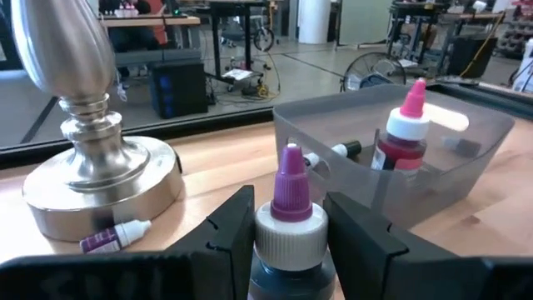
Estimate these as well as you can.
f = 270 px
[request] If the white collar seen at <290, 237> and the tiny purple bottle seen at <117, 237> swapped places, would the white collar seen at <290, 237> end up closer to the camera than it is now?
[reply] no
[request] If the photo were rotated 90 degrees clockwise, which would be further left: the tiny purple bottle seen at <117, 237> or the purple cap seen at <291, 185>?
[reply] the tiny purple bottle
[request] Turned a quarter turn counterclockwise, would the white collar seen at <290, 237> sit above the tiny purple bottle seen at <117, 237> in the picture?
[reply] yes
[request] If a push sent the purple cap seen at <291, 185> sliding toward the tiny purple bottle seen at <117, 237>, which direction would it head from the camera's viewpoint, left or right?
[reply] left
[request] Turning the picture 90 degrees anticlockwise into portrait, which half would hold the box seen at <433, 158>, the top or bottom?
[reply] top
